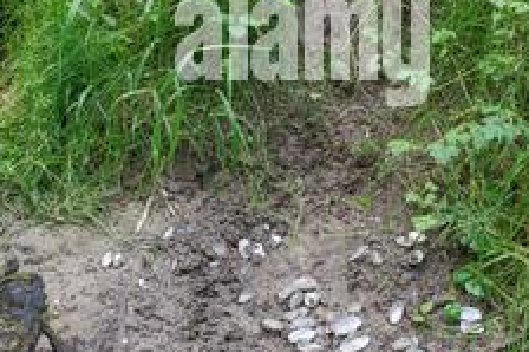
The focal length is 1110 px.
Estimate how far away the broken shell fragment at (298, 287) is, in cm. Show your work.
Edges: (278, 294), (316, 280)
Real size ~ 11.1 cm
Apparent size = sqrt((316 - 278)**2 + (294 - 280)**2) = 40 px
Distance = focal length * real size / apparent size = 1110 * 11.1 / 40 = 308.0 cm
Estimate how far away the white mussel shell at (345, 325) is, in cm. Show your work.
Edges: (330, 325), (362, 325)
Real size ~ 8.4 cm
Apparent size = 362 - 330 = 32 px
Distance = focal length * real size / apparent size = 1110 * 8.4 / 32 = 291.4 cm
